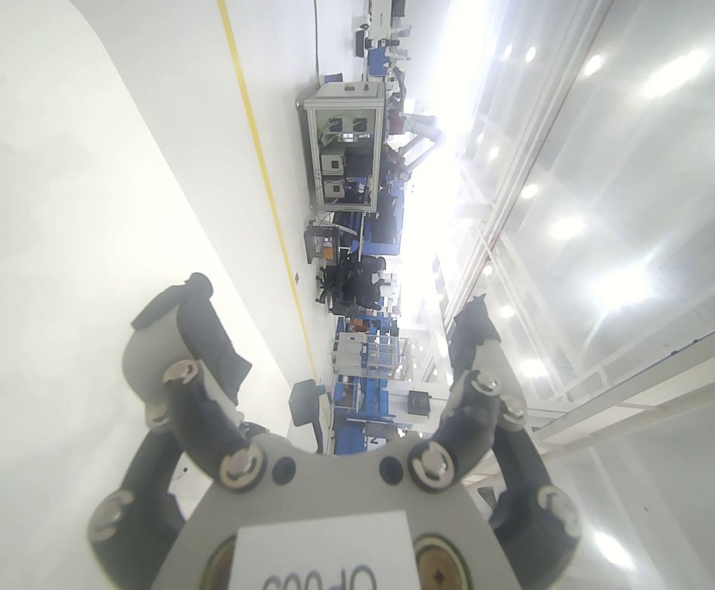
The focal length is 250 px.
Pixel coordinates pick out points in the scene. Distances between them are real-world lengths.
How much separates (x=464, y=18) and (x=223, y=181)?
241.23 inches

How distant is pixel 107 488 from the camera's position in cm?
25.7

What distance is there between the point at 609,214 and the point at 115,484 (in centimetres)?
495.9

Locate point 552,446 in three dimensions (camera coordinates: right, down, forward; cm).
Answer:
(412.4, 302.3, 492.2)

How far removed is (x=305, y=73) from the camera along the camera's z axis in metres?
2.77

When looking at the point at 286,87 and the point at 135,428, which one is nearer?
the point at 135,428

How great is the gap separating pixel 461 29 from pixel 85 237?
7.04 m

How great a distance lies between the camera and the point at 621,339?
321.4 centimetres

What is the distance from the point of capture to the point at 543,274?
4.27 metres

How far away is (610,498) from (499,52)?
7806mm

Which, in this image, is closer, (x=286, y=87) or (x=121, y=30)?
(x=121, y=30)

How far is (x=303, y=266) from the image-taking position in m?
3.23

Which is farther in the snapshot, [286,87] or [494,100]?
[494,100]

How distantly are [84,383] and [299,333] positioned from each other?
122.54 inches

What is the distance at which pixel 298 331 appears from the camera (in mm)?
3279

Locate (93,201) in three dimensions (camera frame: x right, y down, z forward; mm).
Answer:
(-230, -83, 229)

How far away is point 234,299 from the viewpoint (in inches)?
18.76

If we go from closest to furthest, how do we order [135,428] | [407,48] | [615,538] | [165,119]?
1. [135,428]
2. [165,119]
3. [615,538]
4. [407,48]

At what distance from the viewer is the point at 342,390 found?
6.75 meters

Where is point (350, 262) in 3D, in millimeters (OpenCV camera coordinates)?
(110, -501, 4134)

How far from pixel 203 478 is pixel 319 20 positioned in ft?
14.39

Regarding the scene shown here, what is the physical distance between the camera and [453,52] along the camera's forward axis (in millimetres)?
4855

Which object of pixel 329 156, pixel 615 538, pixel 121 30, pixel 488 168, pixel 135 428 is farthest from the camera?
pixel 488 168
